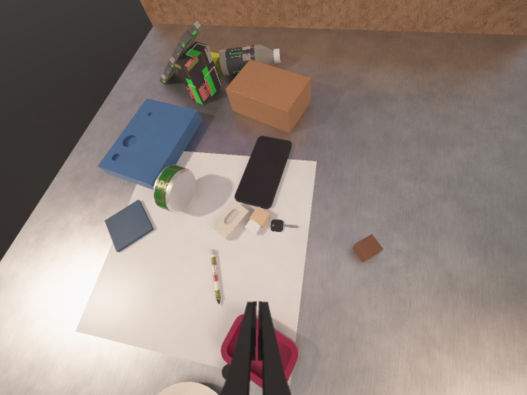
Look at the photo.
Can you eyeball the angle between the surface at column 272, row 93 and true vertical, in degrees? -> 90
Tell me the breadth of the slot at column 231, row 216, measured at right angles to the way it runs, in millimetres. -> 16
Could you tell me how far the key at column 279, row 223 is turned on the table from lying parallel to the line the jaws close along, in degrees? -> 6
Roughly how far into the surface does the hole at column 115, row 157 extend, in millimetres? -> 7
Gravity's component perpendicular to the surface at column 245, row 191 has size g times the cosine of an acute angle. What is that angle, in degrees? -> 0
